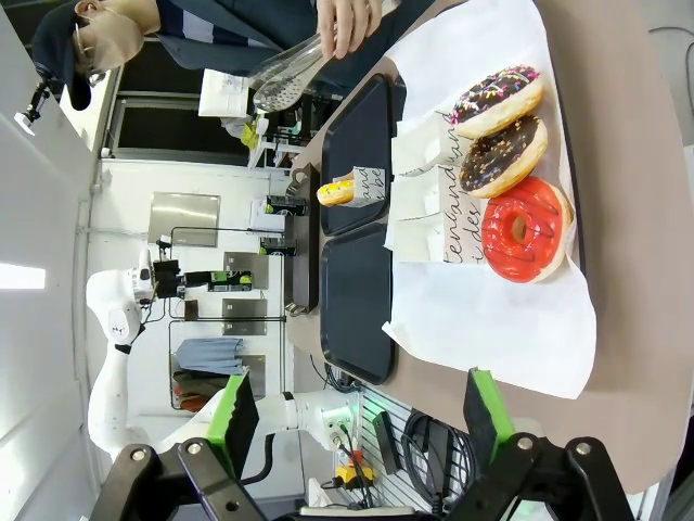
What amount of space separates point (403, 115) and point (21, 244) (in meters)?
2.513

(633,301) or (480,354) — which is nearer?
(633,301)

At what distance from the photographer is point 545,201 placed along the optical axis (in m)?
0.287

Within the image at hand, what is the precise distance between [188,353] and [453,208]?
3.187 metres

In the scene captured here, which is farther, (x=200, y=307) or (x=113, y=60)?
(x=200, y=307)

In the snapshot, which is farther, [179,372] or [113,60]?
[179,372]

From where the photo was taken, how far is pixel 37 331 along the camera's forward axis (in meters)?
2.071

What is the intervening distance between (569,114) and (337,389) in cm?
101.2

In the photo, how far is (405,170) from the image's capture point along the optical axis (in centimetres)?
46.2

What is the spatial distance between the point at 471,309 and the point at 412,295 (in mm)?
99

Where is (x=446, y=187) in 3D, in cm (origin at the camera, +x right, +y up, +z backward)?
(10.4, 8.5, -39.9)

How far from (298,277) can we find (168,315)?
2.444m

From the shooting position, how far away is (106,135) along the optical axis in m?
3.017

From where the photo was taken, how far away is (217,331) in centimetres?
322.8

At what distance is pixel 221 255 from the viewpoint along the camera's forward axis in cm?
330.0

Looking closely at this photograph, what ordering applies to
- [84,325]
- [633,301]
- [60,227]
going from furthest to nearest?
[84,325] → [60,227] → [633,301]

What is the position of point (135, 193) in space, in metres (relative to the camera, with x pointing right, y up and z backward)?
(-1.857, 0.650, -3.043)

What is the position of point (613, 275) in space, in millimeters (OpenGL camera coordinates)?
(213, -6, -265)

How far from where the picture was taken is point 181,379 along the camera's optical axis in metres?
3.067

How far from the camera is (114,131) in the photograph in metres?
3.043

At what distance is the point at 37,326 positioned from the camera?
2.069m

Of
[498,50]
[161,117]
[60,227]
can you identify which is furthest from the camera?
[161,117]

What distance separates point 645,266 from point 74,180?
131.60 inches
